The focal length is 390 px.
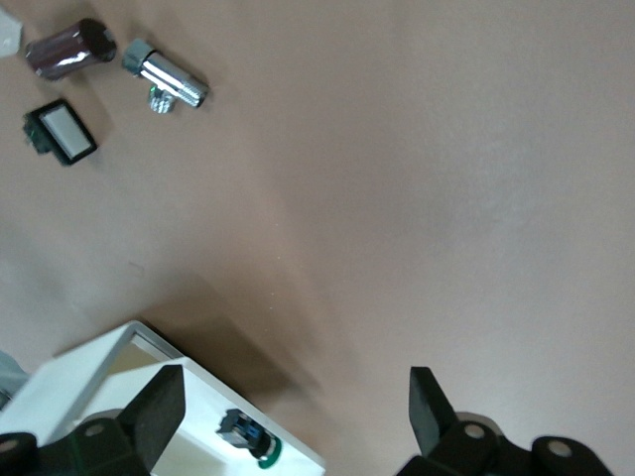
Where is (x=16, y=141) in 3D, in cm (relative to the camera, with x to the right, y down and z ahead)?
(-30.8, -10.2, 38.6)

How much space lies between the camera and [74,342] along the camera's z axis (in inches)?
26.24

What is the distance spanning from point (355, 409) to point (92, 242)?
41.8 cm

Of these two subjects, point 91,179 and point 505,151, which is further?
point 91,179

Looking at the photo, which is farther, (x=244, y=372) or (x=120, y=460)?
(x=244, y=372)

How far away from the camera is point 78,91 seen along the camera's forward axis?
1.074 feet

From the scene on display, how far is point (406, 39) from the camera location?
237 mm

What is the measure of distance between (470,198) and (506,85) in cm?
8.6

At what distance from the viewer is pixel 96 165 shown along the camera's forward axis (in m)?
0.38

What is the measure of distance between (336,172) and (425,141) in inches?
2.87

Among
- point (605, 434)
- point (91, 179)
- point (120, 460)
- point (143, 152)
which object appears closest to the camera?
point (120, 460)

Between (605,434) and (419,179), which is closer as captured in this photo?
(419,179)

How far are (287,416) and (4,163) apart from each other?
0.52m

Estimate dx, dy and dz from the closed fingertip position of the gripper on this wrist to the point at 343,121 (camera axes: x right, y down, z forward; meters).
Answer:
(0.027, -0.151, 0.118)

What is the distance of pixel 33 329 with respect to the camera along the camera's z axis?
67.8 cm

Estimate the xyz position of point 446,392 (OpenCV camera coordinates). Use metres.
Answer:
(0.155, 0.184, 0.468)

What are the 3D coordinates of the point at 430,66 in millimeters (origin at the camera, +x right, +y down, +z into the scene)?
(70, -112, 243)

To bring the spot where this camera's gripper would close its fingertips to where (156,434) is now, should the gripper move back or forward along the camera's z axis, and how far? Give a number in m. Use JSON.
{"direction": "back", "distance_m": 0.039}

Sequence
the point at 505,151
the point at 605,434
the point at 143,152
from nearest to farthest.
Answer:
the point at 505,151 → the point at 143,152 → the point at 605,434

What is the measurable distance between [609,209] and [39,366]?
98.7cm

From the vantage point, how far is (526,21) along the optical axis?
21.5 centimetres

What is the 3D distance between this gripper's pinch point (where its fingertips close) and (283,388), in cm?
43.9

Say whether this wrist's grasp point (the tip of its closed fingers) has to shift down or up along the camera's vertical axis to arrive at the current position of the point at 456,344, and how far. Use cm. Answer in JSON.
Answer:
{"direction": "down", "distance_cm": 4.7}

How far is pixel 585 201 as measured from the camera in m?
0.27

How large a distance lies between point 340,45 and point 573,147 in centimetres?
16.7

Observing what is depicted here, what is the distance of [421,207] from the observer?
1.022 feet

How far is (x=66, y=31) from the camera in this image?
0.27 m
